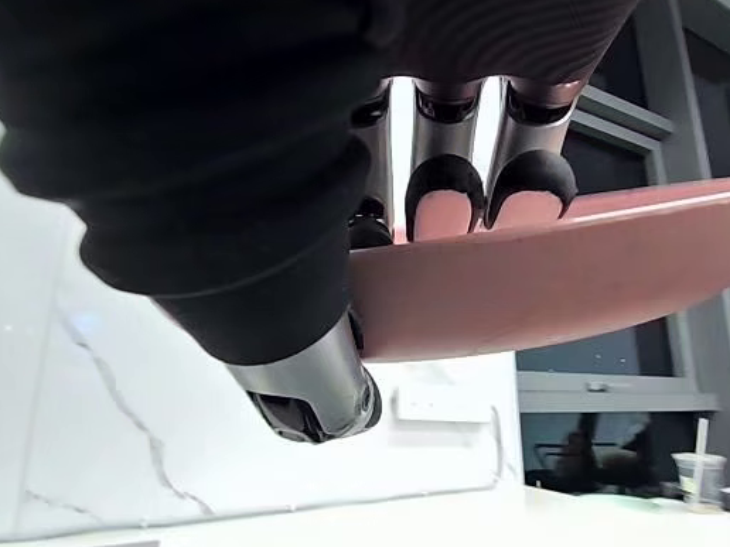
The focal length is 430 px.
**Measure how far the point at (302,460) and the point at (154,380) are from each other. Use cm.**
I'd say 25.2 centimetres.

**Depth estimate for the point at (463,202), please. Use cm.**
About 11.9 centimetres.

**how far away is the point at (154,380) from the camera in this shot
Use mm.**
It's 588 millimetres away.

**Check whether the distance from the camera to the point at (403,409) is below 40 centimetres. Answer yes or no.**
No.

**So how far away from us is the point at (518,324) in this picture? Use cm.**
I'd say 10.4 centimetres.

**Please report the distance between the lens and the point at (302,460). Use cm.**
Somewhere near 66.8 centimetres.

